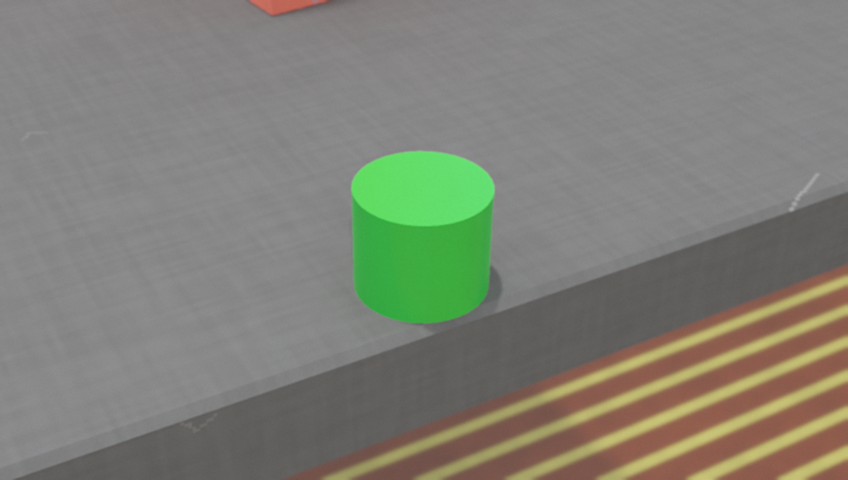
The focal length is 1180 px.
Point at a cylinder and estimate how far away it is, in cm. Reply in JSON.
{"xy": [422, 236], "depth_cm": 24.4}
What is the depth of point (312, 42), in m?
0.38
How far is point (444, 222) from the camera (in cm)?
24.4
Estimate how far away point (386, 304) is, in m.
0.26
